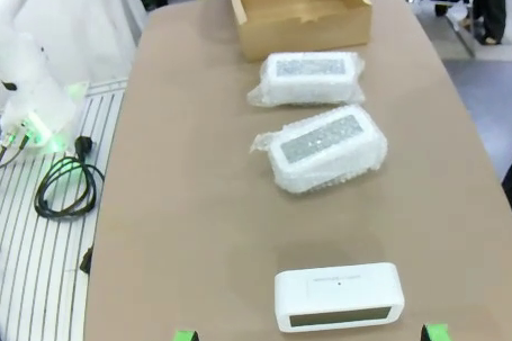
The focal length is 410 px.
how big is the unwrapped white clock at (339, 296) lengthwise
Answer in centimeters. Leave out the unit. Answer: 13.1
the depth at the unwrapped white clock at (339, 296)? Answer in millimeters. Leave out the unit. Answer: 411
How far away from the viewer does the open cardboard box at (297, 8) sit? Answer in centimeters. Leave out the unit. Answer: 81.0
